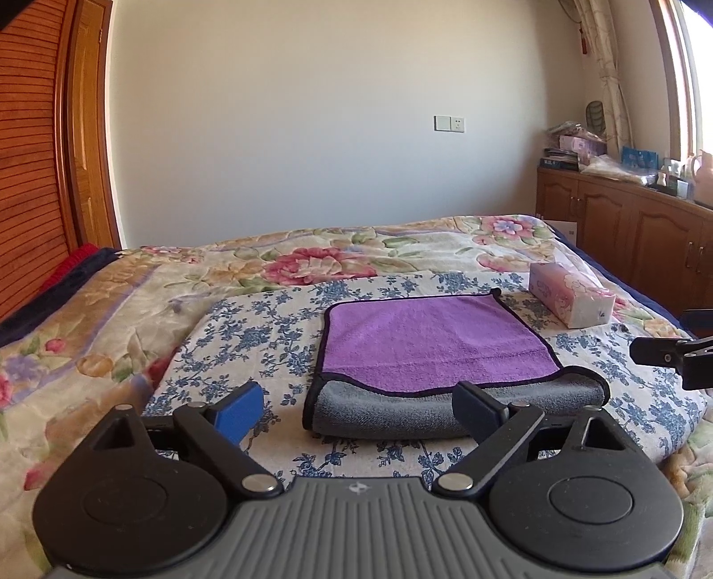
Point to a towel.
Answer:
(428, 342)

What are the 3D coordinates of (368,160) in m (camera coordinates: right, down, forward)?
(0.044, -0.725, 1.507)

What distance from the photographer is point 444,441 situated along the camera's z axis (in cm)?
25.0

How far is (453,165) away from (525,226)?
30.74 inches

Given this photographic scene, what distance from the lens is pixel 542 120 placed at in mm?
1439

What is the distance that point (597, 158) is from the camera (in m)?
1.150

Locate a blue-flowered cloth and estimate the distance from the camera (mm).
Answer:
[263,334], 430 mm

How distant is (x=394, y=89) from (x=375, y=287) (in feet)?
4.293

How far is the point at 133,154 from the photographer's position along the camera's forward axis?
4.305 ft

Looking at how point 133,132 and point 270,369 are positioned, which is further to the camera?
point 133,132

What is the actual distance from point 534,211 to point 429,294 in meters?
1.557

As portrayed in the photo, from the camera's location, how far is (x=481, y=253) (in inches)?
29.76

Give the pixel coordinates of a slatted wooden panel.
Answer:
(26, 178)

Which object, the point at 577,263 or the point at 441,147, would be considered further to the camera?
the point at 441,147

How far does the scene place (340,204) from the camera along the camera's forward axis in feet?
5.219

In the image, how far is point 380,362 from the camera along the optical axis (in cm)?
35.2

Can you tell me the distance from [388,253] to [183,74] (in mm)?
1448

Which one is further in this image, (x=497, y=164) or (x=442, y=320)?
(x=497, y=164)

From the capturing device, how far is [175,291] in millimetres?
624

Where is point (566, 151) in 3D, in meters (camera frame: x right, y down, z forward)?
(1.068, -0.814, 1.333)
